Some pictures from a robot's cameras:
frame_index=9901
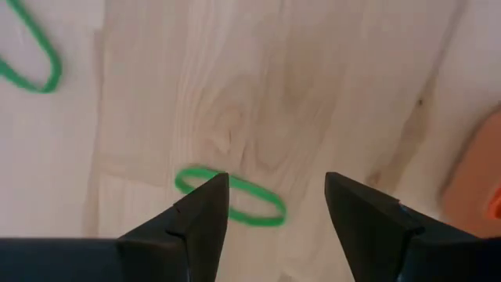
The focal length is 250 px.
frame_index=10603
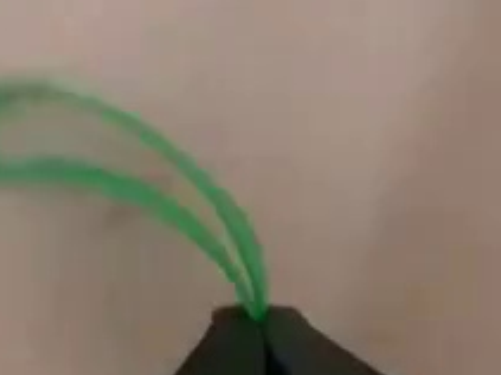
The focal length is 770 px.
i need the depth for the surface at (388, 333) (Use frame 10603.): 0.120 m.
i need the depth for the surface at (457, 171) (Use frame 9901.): 0.153 m.
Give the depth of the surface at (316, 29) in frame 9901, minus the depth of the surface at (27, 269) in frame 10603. 0.025 m.
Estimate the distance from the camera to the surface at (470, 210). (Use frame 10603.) 0.121 m.
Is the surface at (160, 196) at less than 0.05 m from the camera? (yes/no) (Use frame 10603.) No.
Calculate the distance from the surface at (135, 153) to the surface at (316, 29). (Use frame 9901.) 0.133 m.
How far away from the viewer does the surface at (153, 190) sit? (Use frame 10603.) 0.115 m.
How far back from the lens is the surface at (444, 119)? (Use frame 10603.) 0.121 m.
